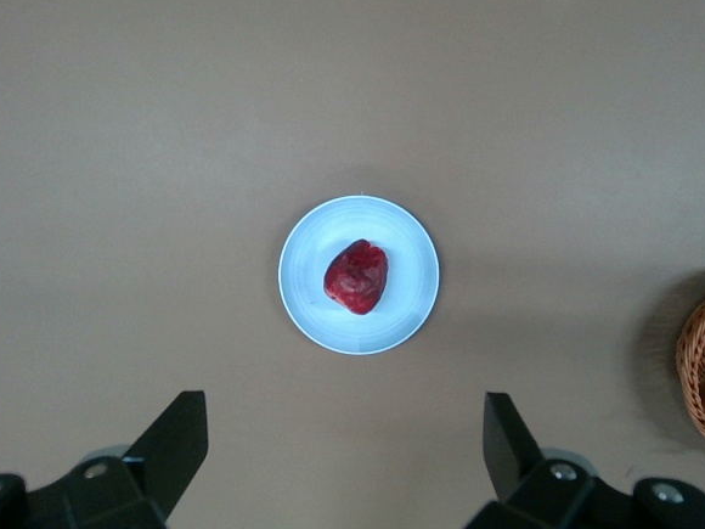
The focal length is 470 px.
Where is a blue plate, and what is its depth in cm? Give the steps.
Pixel: (344, 219)
Opposite edges: (278, 275), (438, 275)
Size in pixels = 438 − 278 = 160 px
Actual size ≈ 19.9 cm
Depth = focal length × actual size ÷ size in pixels = 470 × 19.9 ÷ 160 = 58.5 cm
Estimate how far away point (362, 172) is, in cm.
60.3
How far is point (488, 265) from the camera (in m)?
0.613
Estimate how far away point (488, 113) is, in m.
0.599
